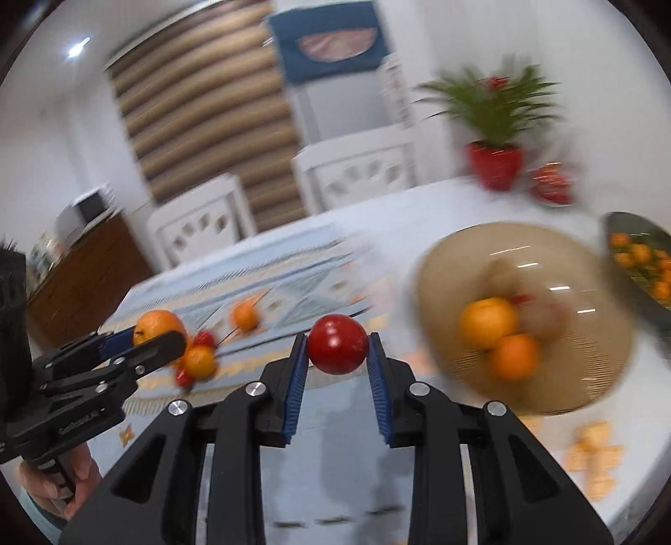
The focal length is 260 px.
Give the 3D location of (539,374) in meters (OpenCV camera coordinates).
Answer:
(0.214, 0.103, 0.194)

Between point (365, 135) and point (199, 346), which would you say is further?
point (365, 135)

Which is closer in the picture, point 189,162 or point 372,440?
point 372,440

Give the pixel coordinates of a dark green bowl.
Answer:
[641, 234]

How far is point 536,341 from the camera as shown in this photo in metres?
0.198

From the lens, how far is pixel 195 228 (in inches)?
30.36

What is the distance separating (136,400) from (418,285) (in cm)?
45.4

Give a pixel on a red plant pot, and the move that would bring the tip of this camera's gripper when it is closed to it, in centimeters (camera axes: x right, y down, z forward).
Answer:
(495, 167), offset (38.1, -29.8, 36.4)

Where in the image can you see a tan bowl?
(583, 377)

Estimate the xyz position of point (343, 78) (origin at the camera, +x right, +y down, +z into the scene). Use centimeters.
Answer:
(3.4, -88.3, 90.4)

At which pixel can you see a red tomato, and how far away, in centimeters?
(337, 343), 11.0 centimeters

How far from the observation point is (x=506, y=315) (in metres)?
0.225

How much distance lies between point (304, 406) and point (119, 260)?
6.193 ft

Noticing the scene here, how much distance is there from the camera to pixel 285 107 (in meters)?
1.499

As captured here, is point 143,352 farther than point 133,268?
No

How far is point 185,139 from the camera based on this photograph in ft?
4.789

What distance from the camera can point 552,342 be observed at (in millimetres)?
214

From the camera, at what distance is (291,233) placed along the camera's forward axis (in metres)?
0.608

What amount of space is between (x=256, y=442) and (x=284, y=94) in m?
1.934

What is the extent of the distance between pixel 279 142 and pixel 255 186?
37.4cm

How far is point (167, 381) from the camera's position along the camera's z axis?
313 mm
